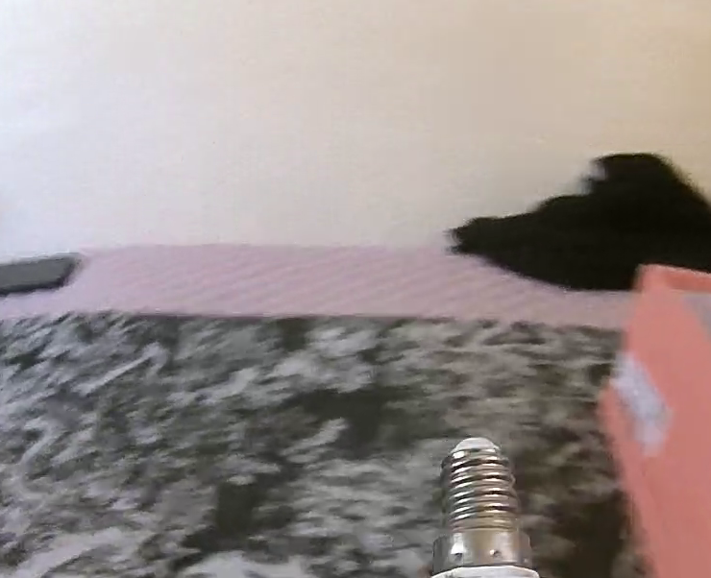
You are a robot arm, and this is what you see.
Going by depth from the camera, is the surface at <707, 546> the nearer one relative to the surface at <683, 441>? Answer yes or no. yes
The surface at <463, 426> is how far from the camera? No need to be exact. around 429 mm
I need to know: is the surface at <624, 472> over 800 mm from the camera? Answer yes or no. no
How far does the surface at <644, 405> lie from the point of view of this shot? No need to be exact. around 366 mm
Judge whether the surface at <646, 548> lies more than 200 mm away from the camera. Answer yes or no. yes
